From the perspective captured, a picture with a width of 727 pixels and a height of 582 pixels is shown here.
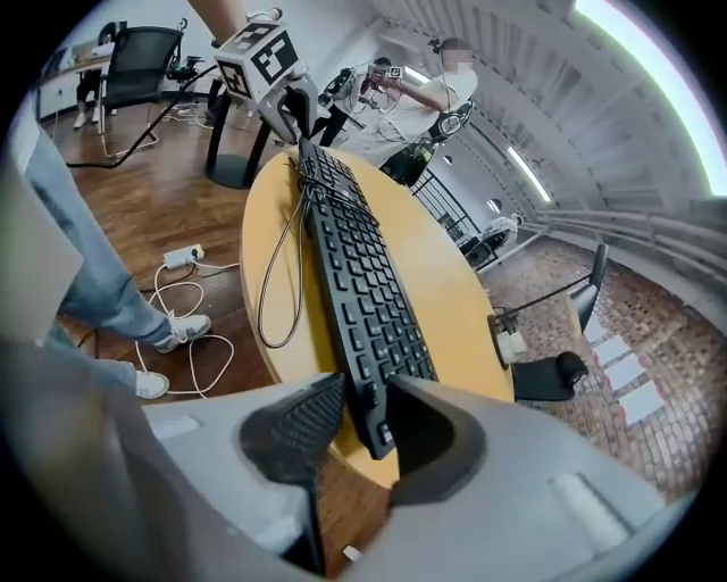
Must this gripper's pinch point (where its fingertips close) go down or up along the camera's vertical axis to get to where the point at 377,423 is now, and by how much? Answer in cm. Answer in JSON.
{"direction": "down", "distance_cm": 4.7}

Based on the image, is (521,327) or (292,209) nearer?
(292,209)

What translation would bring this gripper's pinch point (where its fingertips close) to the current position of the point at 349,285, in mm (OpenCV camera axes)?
(-8, -56, 51)

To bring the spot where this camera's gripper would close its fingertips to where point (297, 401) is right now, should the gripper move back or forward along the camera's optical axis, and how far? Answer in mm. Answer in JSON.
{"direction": "back", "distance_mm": 36}

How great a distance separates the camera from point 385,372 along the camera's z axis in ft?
0.442

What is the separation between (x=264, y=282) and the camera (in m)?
0.125

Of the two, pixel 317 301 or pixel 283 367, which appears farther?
pixel 317 301

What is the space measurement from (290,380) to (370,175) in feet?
1.911

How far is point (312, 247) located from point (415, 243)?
0.298 m

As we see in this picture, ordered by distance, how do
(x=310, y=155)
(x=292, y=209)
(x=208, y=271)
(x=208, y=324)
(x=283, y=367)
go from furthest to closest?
(x=208, y=271), (x=208, y=324), (x=310, y=155), (x=292, y=209), (x=283, y=367)

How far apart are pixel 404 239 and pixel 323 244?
26.0 cm

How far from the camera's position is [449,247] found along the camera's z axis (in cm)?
70.8

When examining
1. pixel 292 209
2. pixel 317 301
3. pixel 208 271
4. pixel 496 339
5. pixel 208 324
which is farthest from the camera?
pixel 208 271

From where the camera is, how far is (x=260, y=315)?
111 millimetres

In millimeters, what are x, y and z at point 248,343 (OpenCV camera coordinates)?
(-574, 267, 728)

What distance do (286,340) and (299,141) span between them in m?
0.333

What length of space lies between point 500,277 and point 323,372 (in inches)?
177.58

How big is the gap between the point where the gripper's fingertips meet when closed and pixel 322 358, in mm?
33

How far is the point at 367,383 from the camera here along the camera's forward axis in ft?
0.397

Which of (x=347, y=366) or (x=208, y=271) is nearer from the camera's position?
(x=347, y=366)

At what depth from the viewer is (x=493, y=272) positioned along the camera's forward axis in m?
3.877

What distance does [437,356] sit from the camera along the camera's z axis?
0.232 metres

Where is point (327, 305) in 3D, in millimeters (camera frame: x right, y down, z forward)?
(-31, 13, 141)

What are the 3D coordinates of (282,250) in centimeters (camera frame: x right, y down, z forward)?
(-7.8, -3.7, 15.1)

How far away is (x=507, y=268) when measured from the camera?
3.441m

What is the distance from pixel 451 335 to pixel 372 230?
0.234 metres

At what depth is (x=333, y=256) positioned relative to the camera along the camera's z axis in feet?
0.532
